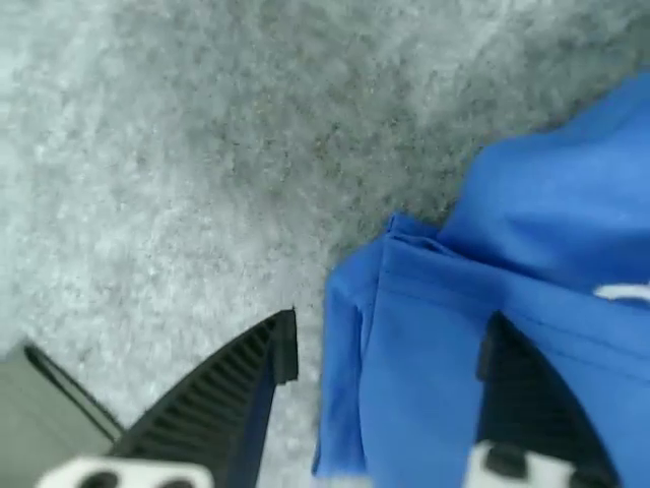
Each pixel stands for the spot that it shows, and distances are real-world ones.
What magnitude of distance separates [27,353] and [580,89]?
21.1 cm

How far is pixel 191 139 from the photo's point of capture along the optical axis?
151 mm

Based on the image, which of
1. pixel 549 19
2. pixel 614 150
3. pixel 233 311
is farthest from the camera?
pixel 233 311

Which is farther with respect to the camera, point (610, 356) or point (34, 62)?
point (34, 62)

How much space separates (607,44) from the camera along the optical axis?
13.7cm

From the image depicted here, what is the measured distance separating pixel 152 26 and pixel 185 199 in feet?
0.178

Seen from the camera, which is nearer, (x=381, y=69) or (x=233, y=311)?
(x=381, y=69)

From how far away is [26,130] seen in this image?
0.153 metres

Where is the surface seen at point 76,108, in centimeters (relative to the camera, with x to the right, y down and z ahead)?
(-8.1, -4.4, 15.0)

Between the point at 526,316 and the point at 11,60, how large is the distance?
0.573 feet

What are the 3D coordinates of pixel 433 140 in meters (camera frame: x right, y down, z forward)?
(0.035, -0.033, 0.147)

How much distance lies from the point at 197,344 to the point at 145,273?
0.032 metres

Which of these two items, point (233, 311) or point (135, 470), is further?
point (233, 311)

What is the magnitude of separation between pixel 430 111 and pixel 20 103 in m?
0.134

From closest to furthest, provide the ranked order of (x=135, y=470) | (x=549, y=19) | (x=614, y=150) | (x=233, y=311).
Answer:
1. (x=135, y=470)
2. (x=614, y=150)
3. (x=549, y=19)
4. (x=233, y=311)

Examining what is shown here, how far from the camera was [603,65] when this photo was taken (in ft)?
0.455

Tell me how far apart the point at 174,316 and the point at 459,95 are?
0.405 feet

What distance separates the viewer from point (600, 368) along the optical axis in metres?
0.115

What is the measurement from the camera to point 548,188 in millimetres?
109

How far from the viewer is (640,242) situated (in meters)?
0.108

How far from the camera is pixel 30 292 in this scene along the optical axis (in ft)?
0.551

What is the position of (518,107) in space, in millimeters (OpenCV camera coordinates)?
(61, -43, 143)

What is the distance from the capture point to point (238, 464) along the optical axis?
3.27 inches
